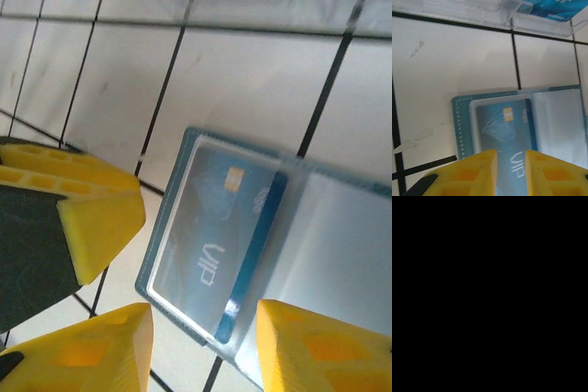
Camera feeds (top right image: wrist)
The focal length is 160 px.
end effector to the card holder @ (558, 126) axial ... 2.6 inches.
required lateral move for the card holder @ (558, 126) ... Right.
